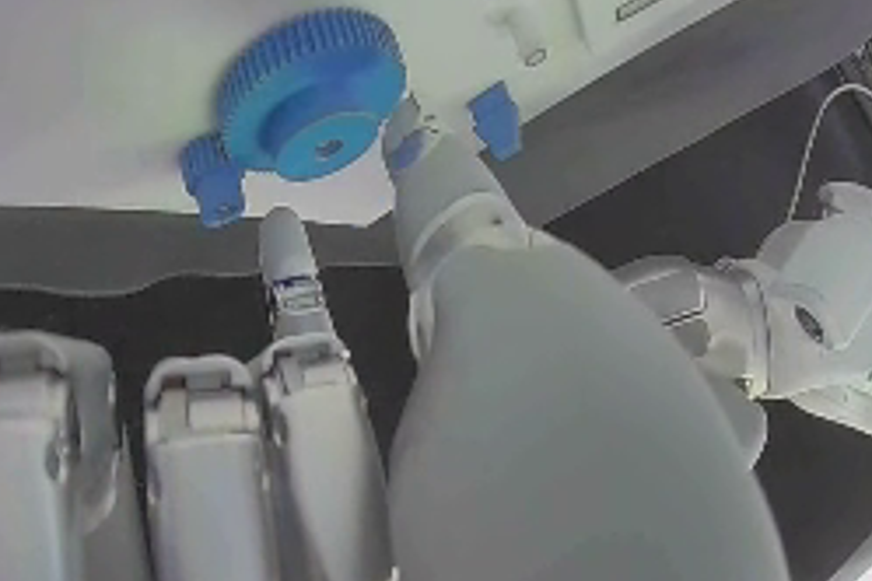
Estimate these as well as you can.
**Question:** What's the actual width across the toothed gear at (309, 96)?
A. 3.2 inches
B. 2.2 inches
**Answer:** B. 2.2 inches

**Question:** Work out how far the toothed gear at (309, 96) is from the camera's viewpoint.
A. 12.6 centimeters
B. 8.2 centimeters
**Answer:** A. 12.6 centimeters

